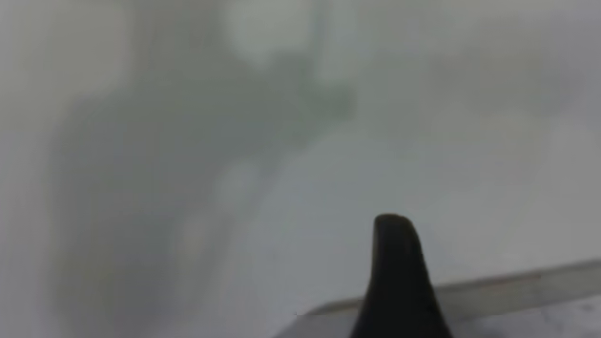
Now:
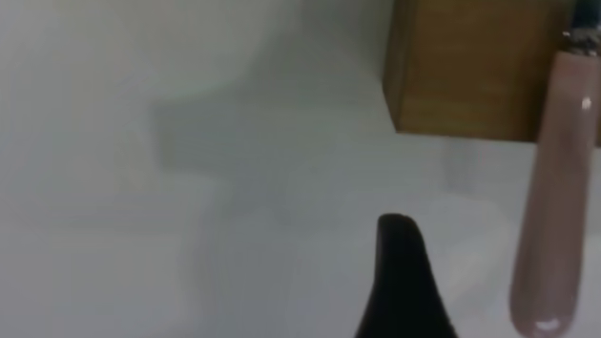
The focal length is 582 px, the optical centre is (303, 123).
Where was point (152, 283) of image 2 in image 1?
[172, 3]
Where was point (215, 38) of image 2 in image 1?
out of view
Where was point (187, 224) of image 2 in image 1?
out of view
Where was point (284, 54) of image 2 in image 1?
out of view
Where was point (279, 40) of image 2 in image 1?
out of view
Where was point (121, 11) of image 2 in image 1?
out of view
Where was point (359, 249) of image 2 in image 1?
out of view
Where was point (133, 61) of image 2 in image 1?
out of view
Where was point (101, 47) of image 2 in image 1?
out of view
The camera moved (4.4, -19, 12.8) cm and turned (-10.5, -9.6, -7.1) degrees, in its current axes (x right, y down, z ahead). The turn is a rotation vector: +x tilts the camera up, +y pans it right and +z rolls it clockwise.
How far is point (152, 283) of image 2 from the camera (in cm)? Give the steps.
In image 1: (172, 3)
Lens distortion: small
With the camera's turn undone = (172, 3) rotated by (10.5, 9.6, 7.1) degrees = (290, -120)
Parallax in y = -120 - 283 = -403 px
Pixels from centre = -120 - 123 = -243 px
Depth = (focal length · move down - pixels from centre · move ahead) / parallax = (582 · (-19) - (-243) · 12.8) / (-403) = (-11058 - (-3110.4)) / (-403) = -7947.6 / (-403) = 19.7 cm
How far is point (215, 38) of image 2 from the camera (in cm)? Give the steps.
In image 1: out of view, so can't triangulate
Estimated depth ≈ 16.8 cm
